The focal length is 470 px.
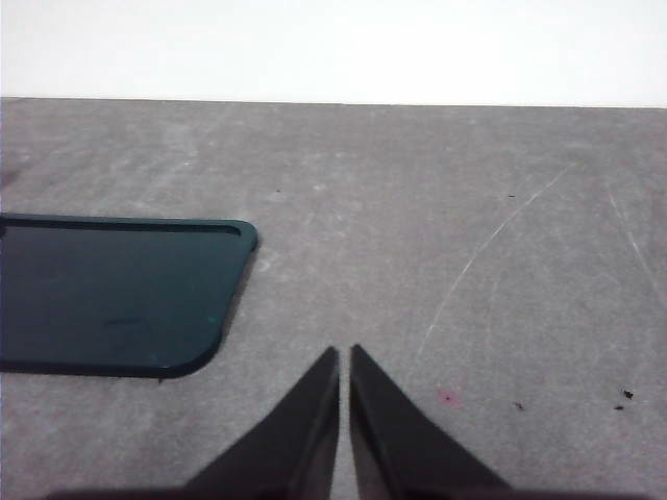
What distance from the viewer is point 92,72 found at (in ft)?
2.23

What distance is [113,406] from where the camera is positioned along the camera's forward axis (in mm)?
248

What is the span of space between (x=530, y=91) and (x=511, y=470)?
1.898 feet

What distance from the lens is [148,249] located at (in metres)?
0.36

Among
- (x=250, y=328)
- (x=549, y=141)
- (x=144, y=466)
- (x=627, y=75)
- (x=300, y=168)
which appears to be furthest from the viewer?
(x=627, y=75)

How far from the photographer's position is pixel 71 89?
0.69 m

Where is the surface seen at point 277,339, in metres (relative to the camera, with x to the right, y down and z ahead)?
(-0.039, 0.056, 0.289)

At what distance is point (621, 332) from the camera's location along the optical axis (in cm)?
29.5

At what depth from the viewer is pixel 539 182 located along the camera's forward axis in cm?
47.4

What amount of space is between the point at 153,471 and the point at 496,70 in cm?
62.9

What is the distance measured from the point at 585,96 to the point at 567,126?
88mm

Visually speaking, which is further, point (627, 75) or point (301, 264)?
point (627, 75)

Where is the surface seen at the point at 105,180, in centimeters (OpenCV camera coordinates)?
(-23.5, -6.8, 47.1)

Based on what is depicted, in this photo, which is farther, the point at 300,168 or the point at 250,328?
the point at 300,168

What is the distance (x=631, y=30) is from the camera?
0.61 metres

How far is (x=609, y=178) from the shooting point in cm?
48.1

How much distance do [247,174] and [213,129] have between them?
0.473ft

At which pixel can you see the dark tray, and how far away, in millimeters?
[115,297], 317 millimeters
